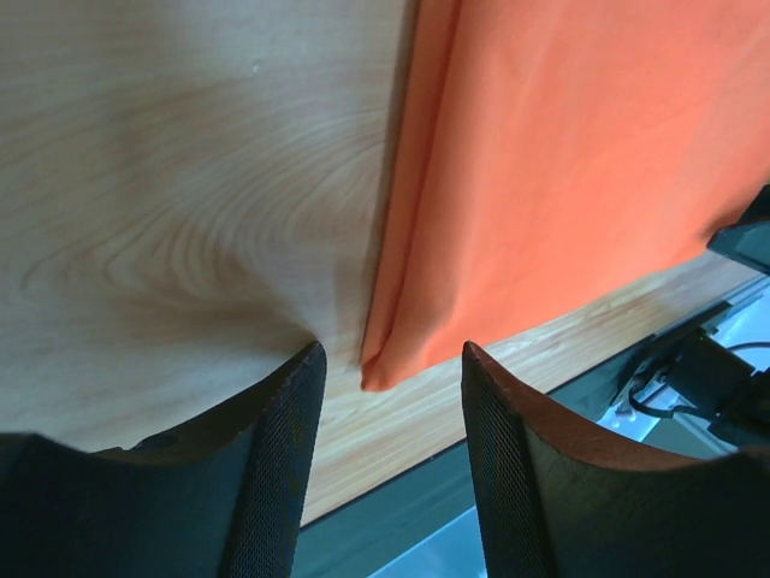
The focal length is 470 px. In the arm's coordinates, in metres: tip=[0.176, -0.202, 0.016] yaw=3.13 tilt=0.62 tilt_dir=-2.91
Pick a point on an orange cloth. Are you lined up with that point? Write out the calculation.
Orange cloth: pixel (584, 137)
Where the gripper would land, going straight down: (368, 333)
Gap right in the image: about 0.084 m
Gap up in the image: about 0.050 m
Image right, in the arm's axes = (cos(yaw), sin(yaw)) = (cos(3.13), sin(3.13)) = (-1.000, 0.012)
Image up, in the arm's axes = (-sin(yaw), cos(yaw)) = (-0.012, -1.000)
Move = gap right * image right + gap up * image up = 0.084 * (-1.000, 0.012) + 0.050 * (-0.012, -1.000) = (-0.085, -0.049) m
Goal = tip + move = (0.176, -0.202) + (-0.085, -0.049) = (0.091, -0.251) m
Distance to move = sqrt((-0.085)^2 + (-0.049)^2) = 0.098 m
Lined up (within 0.02 m)? 0.098 >= 0.02, so no
